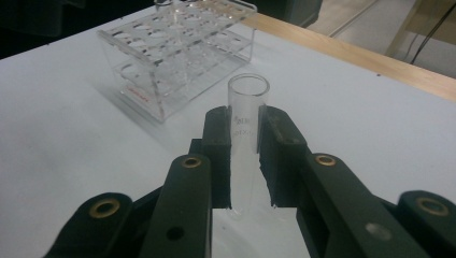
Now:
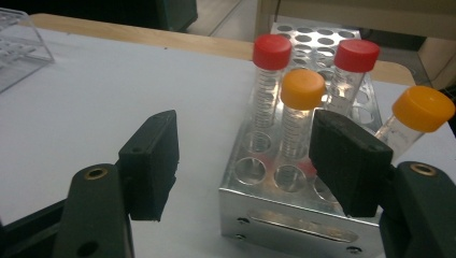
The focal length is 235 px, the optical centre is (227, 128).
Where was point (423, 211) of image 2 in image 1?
on the gripper
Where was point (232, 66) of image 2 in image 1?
out of view
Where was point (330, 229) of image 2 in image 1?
out of view
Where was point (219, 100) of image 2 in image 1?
out of view
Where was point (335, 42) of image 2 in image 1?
out of view
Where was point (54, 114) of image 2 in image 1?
hidden
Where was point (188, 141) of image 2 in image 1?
out of view
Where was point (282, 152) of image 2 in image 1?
out of view
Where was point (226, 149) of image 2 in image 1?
out of view
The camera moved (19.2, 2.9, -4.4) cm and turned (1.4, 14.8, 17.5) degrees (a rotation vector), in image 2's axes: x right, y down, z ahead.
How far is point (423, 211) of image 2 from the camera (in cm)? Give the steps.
In image 1: it moves with the camera, so can't triangulate
Estimated depth ≈ 5.2 cm
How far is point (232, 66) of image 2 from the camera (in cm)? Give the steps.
In image 1: out of view, so can't triangulate
Estimated depth ≈ 35.7 cm
